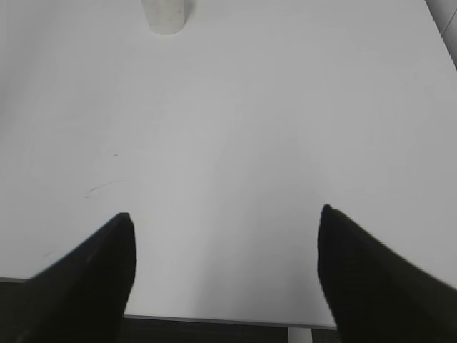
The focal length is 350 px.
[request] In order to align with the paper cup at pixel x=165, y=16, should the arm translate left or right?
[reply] left
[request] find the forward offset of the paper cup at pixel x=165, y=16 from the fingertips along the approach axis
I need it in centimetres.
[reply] 43.1
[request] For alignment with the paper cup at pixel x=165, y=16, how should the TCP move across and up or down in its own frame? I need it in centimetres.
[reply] 7.7 left, 5.1 up
